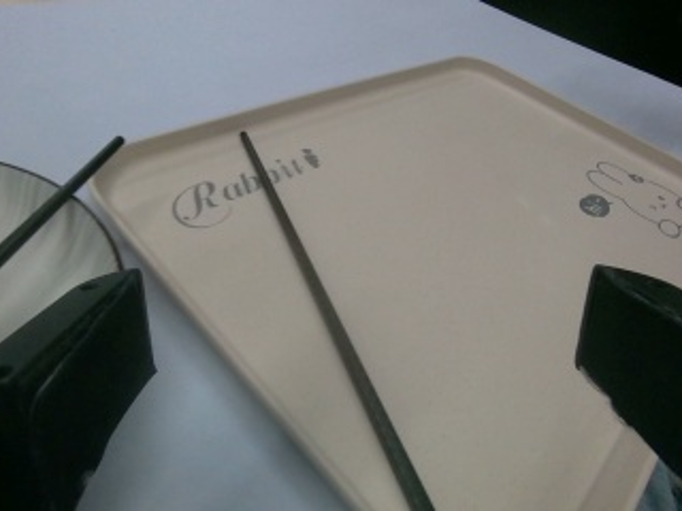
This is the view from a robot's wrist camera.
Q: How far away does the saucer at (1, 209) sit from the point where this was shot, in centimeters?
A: roughly 18.2 cm
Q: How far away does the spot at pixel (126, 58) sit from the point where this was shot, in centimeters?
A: roughly 32.9 cm
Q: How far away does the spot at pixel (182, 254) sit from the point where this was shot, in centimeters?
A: roughly 20.9 cm
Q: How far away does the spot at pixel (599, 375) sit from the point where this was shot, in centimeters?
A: roughly 9.0 cm
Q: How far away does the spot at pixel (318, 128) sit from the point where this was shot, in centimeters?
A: roughly 31.0 cm
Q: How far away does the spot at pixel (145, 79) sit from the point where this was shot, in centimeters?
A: roughly 31.4 cm
